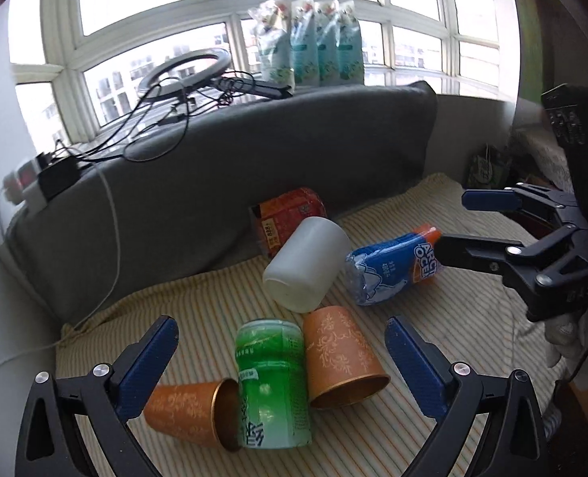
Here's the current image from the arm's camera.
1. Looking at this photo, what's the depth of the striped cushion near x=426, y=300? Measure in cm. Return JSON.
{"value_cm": 26.8}
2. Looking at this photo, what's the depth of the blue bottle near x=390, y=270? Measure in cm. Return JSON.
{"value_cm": 24.3}
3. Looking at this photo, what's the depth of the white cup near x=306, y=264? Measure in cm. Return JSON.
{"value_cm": 24.8}
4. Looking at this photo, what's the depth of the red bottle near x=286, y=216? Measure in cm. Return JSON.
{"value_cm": 32.7}
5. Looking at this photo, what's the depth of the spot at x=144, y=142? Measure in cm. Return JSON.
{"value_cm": 25.7}
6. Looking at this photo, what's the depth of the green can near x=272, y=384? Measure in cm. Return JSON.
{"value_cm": 16.9}
